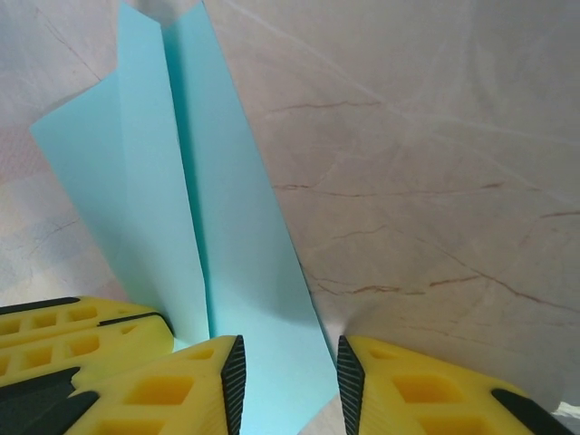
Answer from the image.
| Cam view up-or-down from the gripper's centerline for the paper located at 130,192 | up |
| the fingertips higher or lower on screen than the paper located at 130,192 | lower |
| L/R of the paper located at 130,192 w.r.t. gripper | left |
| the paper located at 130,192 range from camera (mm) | 117 |
